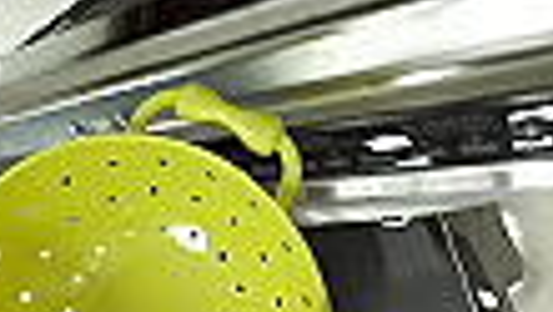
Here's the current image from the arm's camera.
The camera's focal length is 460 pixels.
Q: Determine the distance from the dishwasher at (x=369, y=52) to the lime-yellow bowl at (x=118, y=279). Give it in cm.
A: That's roughly 15.1 cm.
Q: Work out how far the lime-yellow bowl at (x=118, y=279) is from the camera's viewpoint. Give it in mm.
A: I'd estimate 200 mm.
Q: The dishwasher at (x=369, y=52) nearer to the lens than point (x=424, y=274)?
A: yes
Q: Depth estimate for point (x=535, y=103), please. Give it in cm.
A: Approximately 18.8 cm.
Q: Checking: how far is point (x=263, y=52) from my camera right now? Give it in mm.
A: The camera is 214 mm from point (x=263, y=52).
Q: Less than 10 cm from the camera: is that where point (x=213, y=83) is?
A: no
